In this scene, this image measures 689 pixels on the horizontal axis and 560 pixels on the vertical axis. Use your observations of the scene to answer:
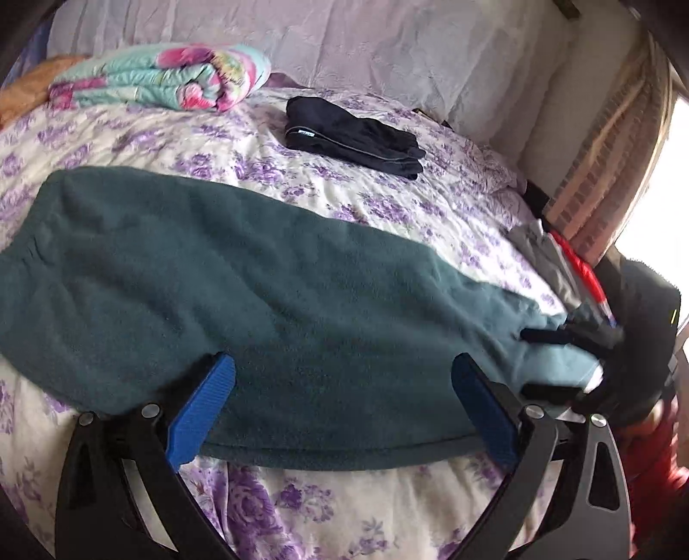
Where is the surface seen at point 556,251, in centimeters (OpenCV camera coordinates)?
(46.0, -6.5, 42.7)

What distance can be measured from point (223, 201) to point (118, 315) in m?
0.091

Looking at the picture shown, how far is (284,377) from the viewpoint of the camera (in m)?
0.106

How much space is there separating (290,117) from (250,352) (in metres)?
0.407

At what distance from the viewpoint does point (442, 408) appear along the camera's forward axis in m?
0.122

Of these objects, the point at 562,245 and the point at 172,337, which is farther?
the point at 562,245

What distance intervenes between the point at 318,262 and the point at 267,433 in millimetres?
102

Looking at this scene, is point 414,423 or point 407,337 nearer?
point 414,423

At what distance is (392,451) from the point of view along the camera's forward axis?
10.0cm

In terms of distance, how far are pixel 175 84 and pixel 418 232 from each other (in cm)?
43.0

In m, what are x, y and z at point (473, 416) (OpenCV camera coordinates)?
(0.051, 0.052, 0.084)

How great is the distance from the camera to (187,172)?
174 mm

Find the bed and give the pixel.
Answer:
(388, 508)

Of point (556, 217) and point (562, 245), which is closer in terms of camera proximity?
point (562, 245)

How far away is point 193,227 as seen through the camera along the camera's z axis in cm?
12.2

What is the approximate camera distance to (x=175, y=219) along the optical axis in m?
0.117

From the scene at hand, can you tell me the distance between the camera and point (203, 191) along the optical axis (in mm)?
134

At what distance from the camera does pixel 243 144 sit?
0.898 ft
